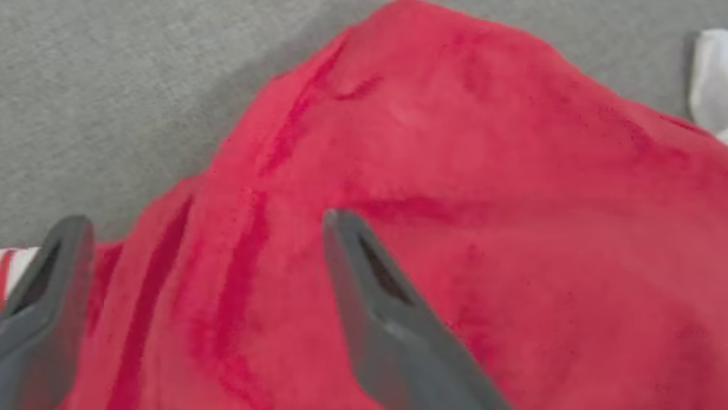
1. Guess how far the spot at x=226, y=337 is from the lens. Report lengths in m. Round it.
I'd estimate 0.15 m.
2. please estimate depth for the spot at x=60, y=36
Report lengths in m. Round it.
About 0.18 m.
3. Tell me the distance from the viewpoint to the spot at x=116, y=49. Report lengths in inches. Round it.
Maybe 7 in.
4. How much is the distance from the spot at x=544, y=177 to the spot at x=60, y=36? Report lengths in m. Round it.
Straight line: 0.16 m.
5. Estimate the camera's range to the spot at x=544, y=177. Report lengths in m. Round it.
That's 0.18 m.
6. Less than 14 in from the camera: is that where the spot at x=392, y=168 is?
Yes
